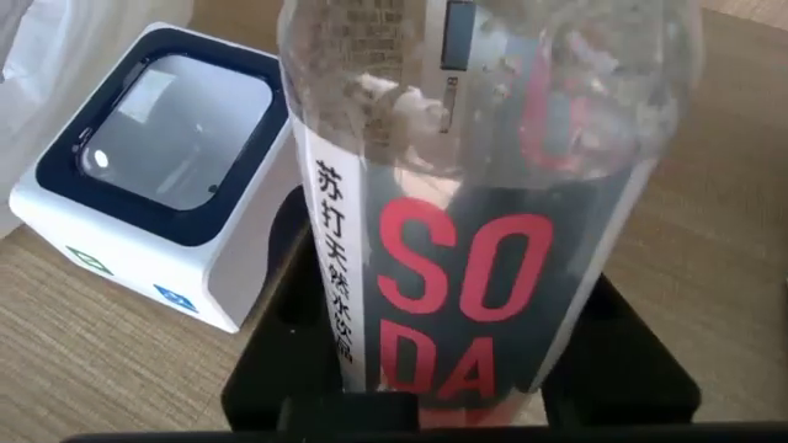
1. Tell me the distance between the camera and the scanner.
5.6 inches.
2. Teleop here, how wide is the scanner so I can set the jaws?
3.7 inches.
